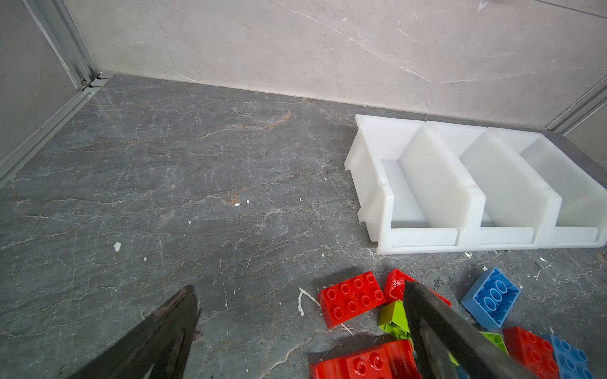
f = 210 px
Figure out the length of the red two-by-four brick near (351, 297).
2.6 inches.
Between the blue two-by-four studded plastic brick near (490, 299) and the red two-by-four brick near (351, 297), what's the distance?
6.6 inches.
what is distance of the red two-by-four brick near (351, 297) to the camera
8.6 inches.
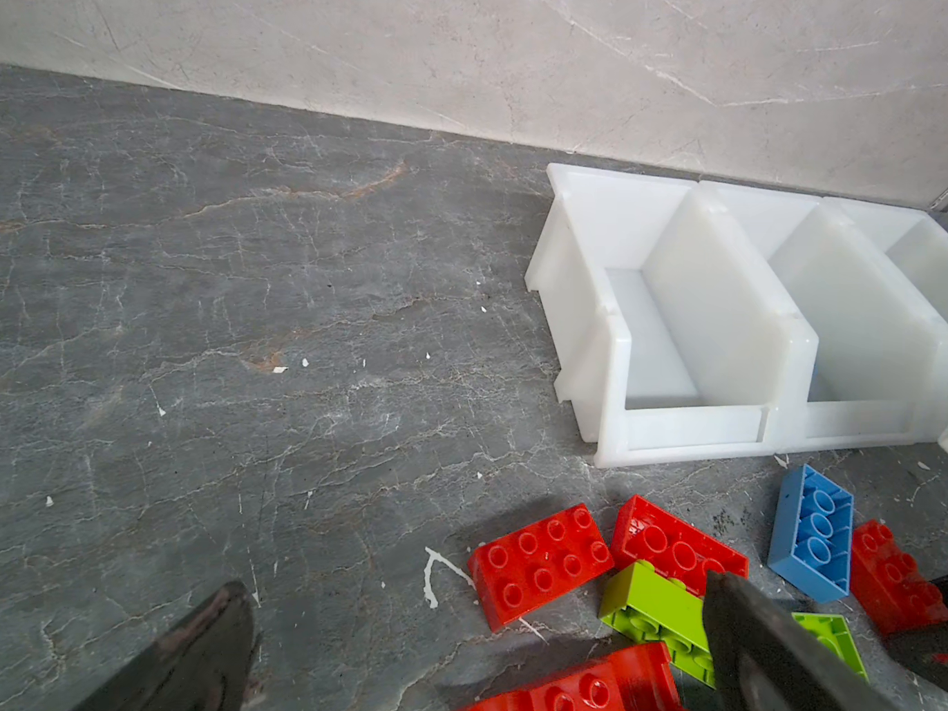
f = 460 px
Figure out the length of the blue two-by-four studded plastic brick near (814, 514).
2.7 inches.
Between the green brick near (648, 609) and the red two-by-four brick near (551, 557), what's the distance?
1.8 inches.
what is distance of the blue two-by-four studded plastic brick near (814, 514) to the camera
10.4 inches.
